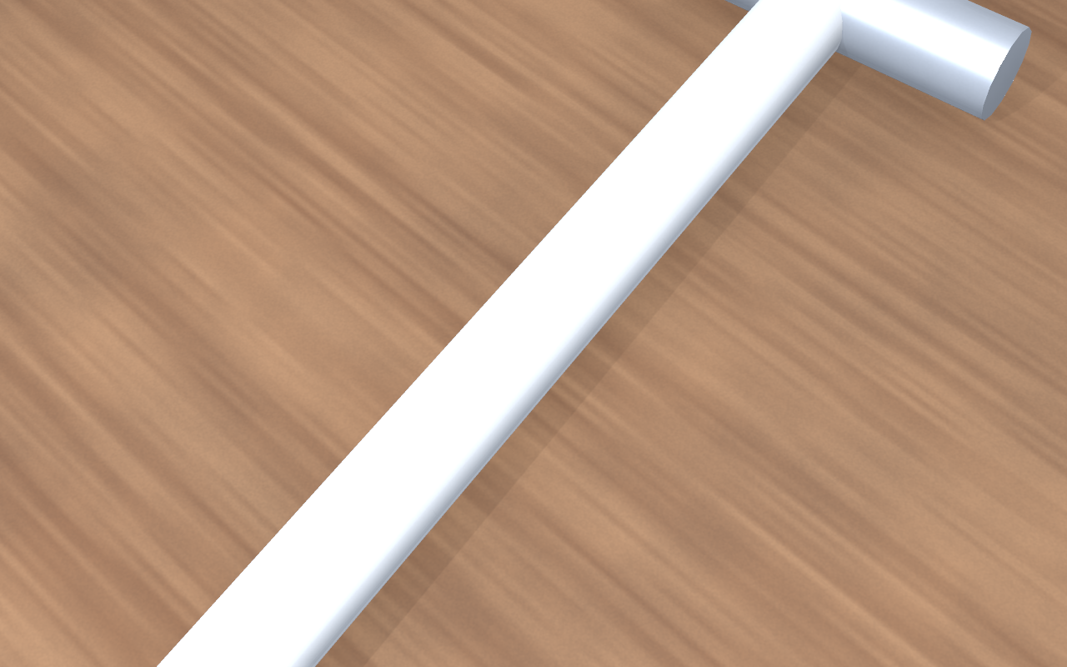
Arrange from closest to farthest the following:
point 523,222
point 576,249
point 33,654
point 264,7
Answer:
point 33,654 < point 576,249 < point 523,222 < point 264,7

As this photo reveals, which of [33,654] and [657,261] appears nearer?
[33,654]

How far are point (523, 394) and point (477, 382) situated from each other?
0.040 feet

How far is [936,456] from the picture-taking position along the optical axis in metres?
0.395

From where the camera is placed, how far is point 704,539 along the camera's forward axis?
383 mm

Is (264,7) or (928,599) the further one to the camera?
(264,7)

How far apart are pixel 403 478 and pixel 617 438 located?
0.059 meters

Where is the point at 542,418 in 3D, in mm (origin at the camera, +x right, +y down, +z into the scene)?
(2, 20, 403)

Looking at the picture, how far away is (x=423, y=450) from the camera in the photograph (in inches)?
14.53

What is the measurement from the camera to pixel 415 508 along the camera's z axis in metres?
0.366

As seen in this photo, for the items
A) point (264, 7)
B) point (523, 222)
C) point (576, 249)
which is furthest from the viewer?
point (264, 7)

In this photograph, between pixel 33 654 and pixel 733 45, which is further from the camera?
pixel 733 45

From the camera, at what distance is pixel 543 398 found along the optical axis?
40.6cm

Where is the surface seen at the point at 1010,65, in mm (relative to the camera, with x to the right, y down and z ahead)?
(127, -71, 448)

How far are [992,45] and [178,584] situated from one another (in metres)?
0.246

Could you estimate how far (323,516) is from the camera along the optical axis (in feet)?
1.177

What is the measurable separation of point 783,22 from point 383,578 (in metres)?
0.186

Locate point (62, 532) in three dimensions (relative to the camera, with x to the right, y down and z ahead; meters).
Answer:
(-0.108, 0.046, 0.386)

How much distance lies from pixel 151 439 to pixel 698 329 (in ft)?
0.445

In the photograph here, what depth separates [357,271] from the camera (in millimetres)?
430

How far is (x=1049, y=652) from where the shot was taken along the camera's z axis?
0.366m

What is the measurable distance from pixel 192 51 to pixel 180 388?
0.379ft

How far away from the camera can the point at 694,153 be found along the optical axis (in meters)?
0.420
